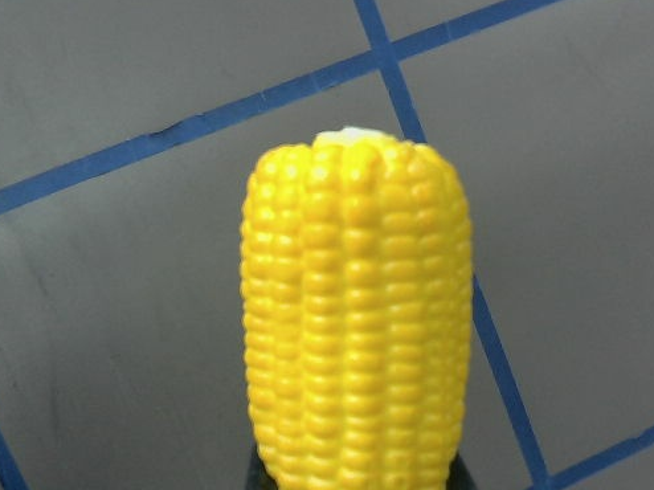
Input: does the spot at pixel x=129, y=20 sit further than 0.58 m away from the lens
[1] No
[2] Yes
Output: 1
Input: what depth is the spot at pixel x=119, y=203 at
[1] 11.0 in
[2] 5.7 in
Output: 1
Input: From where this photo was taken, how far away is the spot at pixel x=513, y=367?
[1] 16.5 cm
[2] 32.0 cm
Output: 2
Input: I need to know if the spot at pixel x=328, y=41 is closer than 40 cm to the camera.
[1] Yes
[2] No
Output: 1
